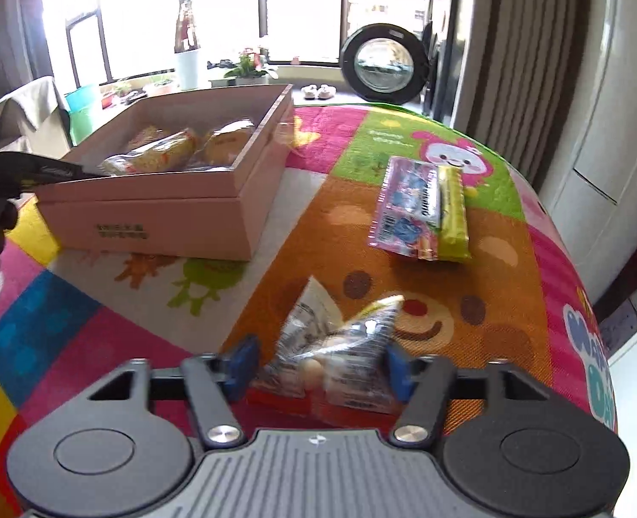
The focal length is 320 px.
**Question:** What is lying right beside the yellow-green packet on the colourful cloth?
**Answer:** A pink and purple packet

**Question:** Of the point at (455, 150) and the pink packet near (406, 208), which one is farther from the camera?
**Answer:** point at (455, 150)

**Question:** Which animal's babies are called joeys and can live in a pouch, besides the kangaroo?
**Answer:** The koala

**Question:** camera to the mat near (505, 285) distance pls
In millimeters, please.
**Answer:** 193

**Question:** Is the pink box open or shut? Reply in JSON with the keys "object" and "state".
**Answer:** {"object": "pink box", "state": "open"}

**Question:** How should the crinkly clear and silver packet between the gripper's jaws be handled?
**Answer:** Grip it gently so the wrapper doesn't tear and whatever is inside isn't crushed.

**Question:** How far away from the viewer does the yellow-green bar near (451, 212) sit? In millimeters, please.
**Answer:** 218

